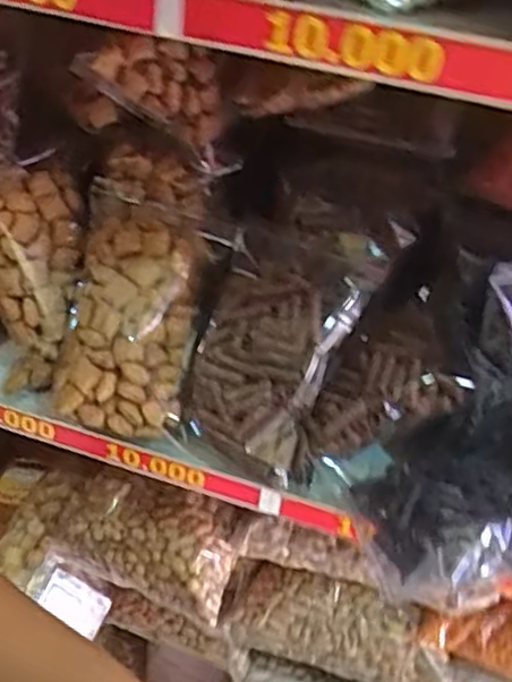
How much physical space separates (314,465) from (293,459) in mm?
20

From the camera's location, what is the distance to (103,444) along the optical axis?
633mm

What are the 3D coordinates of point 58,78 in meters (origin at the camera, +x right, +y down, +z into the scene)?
(-0.179, -0.237, 0.691)

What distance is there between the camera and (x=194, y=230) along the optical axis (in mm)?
655

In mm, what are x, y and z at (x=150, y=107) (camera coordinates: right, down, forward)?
(-90, -198, 648)

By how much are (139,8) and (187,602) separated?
1.756 feet

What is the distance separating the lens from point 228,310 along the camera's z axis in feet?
2.10

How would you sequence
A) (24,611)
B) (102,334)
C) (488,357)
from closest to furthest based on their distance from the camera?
(24,611)
(488,357)
(102,334)

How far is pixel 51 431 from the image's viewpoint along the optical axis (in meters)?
0.64

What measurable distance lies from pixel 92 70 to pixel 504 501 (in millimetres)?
476

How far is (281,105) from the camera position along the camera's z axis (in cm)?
63.7

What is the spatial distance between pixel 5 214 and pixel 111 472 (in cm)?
29.6

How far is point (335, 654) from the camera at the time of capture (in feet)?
2.58

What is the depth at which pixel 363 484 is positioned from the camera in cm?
58.8

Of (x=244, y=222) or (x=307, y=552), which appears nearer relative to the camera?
(x=244, y=222)

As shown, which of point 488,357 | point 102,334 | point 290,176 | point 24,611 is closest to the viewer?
point 24,611

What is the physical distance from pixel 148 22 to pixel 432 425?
1.174 ft

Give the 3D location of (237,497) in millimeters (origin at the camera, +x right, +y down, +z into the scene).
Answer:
(-16, 131, 618)

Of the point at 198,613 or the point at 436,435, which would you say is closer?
the point at 436,435

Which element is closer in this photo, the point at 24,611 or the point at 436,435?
the point at 24,611

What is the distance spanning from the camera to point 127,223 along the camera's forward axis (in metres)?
0.68

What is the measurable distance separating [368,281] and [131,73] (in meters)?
0.27

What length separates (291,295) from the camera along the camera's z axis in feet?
2.01
